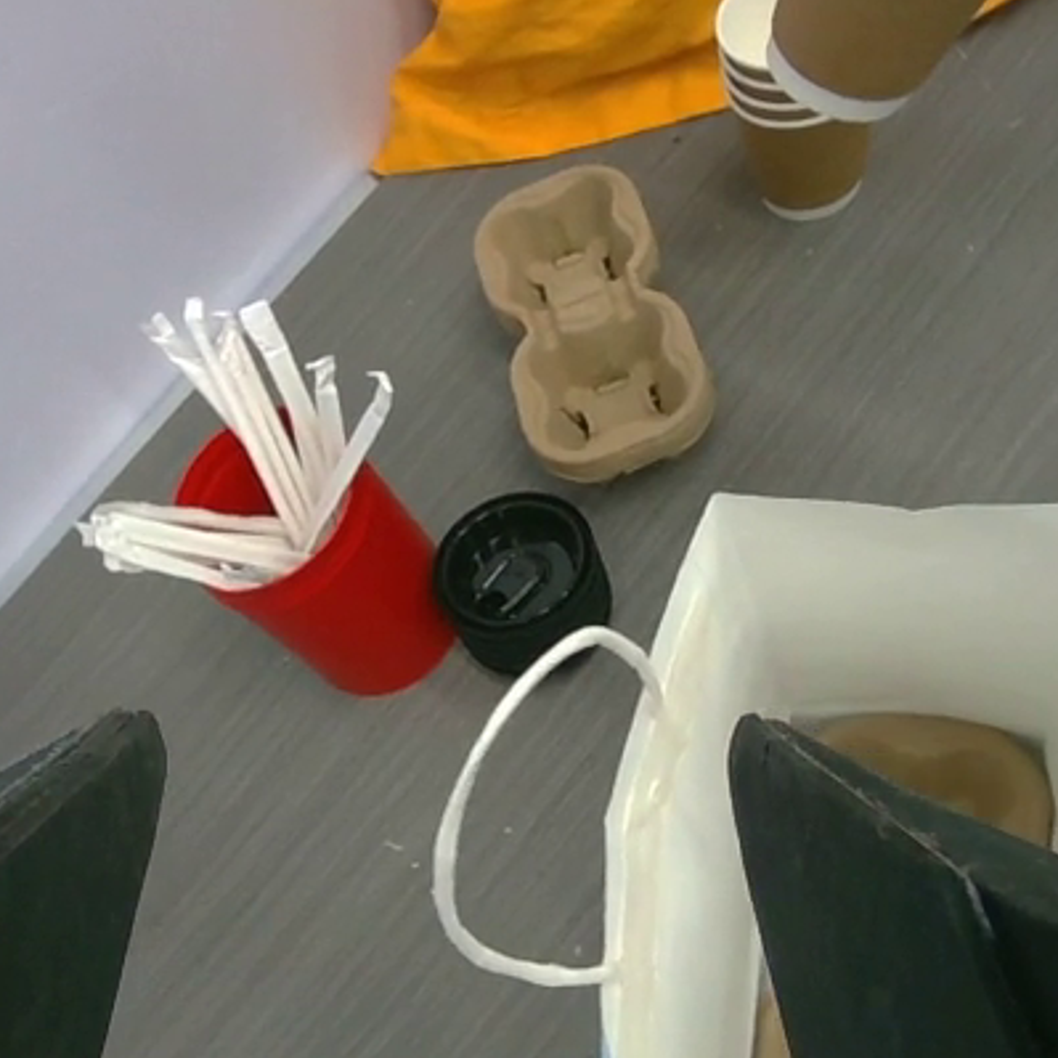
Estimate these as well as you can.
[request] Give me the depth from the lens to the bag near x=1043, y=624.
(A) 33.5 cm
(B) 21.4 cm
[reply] (A) 33.5 cm
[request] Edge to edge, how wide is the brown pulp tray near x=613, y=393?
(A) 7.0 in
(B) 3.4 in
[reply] (B) 3.4 in
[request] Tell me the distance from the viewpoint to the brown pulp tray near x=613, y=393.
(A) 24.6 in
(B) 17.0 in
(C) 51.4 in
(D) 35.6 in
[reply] (A) 24.6 in
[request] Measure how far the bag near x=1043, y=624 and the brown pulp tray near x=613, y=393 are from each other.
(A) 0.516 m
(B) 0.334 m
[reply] (B) 0.334 m
